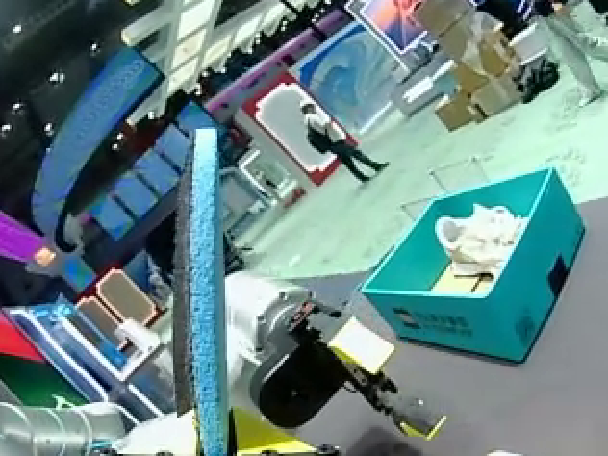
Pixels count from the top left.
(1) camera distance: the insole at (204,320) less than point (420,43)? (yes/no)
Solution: yes
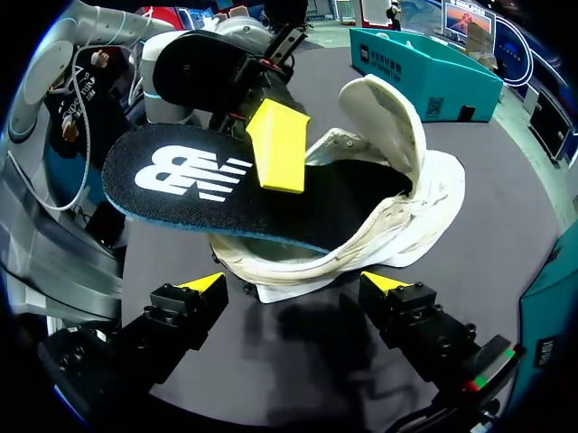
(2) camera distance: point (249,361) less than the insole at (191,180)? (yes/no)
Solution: no
